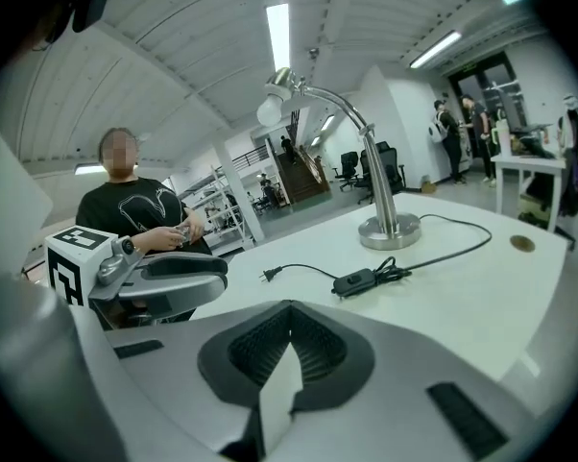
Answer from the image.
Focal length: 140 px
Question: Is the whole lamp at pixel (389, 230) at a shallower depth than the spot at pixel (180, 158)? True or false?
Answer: True.

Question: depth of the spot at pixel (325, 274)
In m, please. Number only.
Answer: 0.30

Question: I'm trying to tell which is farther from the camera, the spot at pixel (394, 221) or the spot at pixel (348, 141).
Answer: spot at pixel (348, 141)

